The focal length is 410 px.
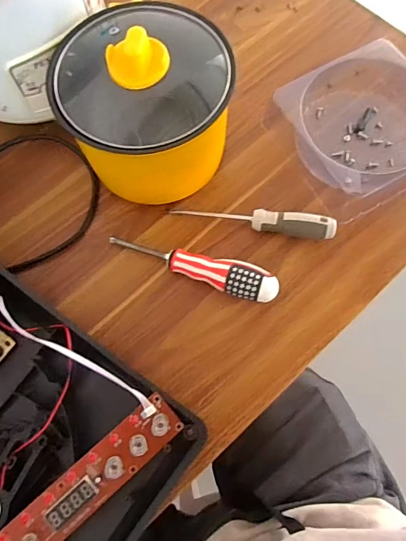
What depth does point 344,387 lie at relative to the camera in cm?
68.4

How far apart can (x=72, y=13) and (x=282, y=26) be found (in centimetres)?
29.1

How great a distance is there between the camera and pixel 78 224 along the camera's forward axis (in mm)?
464

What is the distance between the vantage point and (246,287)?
0.404 metres

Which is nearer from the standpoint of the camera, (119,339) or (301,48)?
(119,339)

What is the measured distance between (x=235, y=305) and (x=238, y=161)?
0.176 meters

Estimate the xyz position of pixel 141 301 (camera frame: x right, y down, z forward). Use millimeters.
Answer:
(-67, 33, 441)

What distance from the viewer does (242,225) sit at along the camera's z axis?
45.6 centimetres

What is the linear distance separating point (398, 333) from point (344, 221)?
0.285 meters

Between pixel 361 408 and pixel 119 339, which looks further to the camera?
pixel 361 408

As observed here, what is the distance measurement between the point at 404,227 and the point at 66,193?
0.381m

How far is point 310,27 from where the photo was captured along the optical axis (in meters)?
0.547

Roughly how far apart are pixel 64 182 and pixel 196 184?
0.160m

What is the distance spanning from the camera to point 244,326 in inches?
16.87

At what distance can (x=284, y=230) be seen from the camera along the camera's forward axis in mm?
440

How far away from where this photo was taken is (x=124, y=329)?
430 mm

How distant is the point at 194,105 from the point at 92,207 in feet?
0.532

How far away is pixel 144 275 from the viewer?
449mm

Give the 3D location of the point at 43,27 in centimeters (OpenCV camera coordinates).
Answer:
(-15.2, -23.3, 38.9)

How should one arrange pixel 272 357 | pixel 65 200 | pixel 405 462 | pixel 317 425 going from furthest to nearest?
pixel 405 462
pixel 317 425
pixel 65 200
pixel 272 357

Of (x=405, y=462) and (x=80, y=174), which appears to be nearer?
(x=80, y=174)

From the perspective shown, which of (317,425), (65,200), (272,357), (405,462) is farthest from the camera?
(405,462)

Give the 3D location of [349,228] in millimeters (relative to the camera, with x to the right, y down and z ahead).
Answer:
(161, -47, 455)
